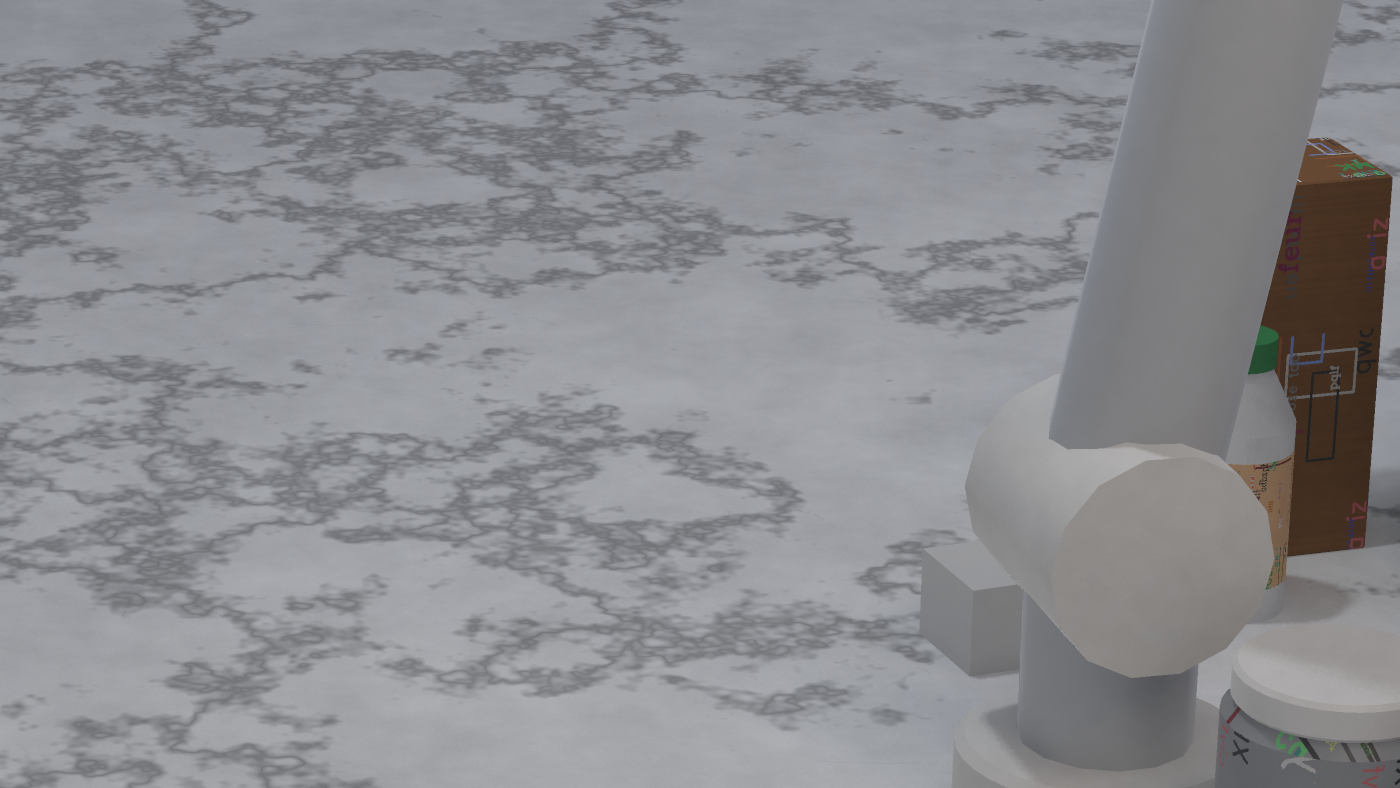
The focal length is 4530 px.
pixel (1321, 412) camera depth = 204 cm
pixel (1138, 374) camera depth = 170 cm
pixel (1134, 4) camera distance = 296 cm
